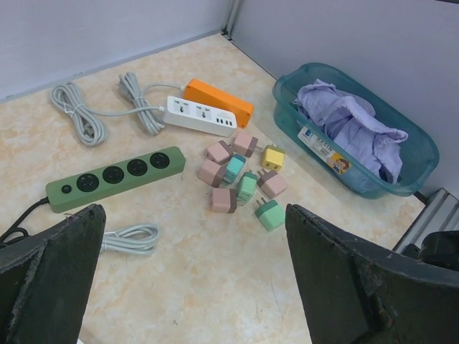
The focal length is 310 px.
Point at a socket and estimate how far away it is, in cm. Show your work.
Location: (196, 116)
Edges: (167, 109), (237, 126)
Size in the image = sqrt((237 - 167)**2 + (126 - 109)**2) = 72 px
Actual size ~ 15.8 cm
Depth = focal length * actual size / size in the image = 310 * 15.8 / 72 = 68.0 cm
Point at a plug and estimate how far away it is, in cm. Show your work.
Location: (270, 215)
Edges: (259, 219), (280, 205)
Size in the image = sqrt((280 - 259)**2 + (219 - 205)**2) = 25 px
Actual size ~ 4.7 cm
Depth = focal length * actual size / size in the image = 310 * 4.7 / 25 = 58.3 cm
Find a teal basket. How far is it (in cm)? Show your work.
Location: (418, 148)
Edges: (278, 79), (422, 186)
Size in the image = sqrt((422 - 278)**2 + (186 - 79)**2) = 179 px
Actual size ~ 36.5 cm
Depth = focal length * actual size / size in the image = 310 * 36.5 / 179 = 63.2 cm
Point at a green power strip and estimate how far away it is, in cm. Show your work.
Location: (84, 188)
Edges: (49, 199), (183, 155)
Size in the image = sqrt((183 - 49)**2 + (199 - 155)**2) = 141 px
Actual size ~ 24.6 cm
Depth = focal length * actual size / size in the image = 310 * 24.6 / 141 = 54.1 cm
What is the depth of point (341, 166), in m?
0.65
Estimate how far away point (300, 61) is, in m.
0.86
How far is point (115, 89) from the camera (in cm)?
70.5
